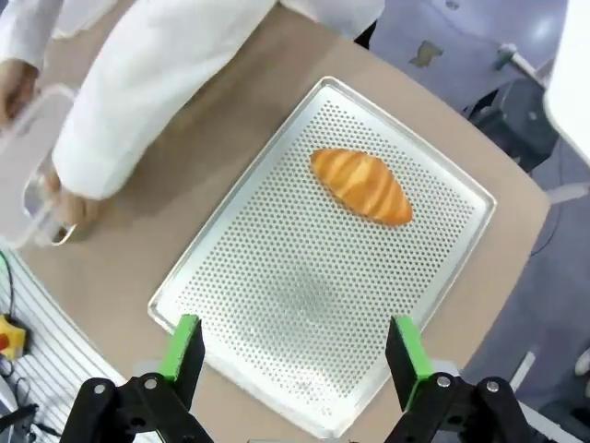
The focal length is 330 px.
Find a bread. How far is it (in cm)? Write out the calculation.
Position in the image: (359, 185)
Edges: (328, 149), (403, 224)
Size in the image = √((403 - 328)² + (224 - 149)²) = 106 px
Physical size ≈ 13.3 cm
Depth = focal length · physical size / size in the image = 330 · 13.3 / 106 = 41.4 cm
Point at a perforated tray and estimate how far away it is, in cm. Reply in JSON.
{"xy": [304, 295], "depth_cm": 41.5}
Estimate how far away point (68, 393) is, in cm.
53.5
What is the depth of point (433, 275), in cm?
41.4
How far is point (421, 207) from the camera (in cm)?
42.6
